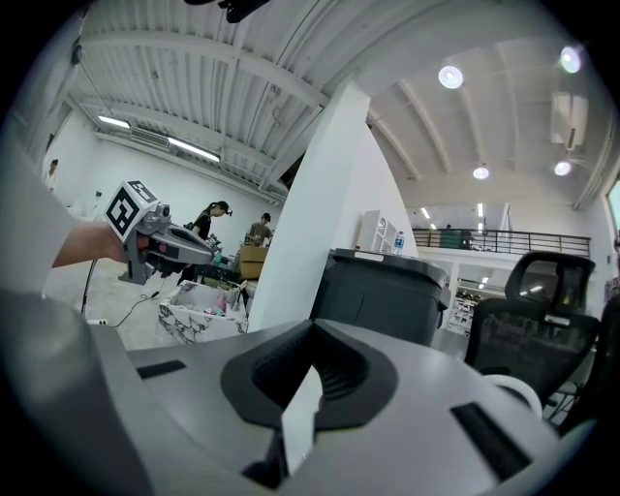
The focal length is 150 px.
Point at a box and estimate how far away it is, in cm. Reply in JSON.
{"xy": [253, 257], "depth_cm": 180.9}
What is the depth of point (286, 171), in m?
2.549
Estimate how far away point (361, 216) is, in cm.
209.3
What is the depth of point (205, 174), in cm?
297.8
